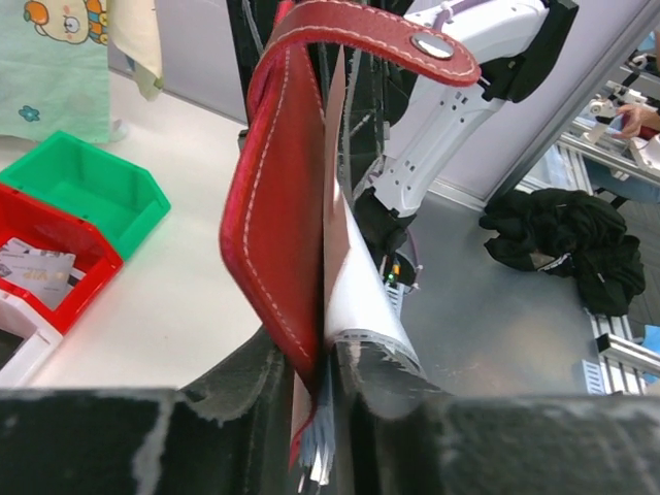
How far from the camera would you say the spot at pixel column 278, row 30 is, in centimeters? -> 9 cm
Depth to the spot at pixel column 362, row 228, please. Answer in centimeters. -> 65 cm
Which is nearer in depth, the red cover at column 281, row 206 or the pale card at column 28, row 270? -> the red cover
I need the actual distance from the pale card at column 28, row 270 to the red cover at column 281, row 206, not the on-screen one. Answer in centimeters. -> 58 cm
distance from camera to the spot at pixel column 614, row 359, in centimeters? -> 80 cm
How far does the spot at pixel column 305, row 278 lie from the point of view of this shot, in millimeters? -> 105 mm
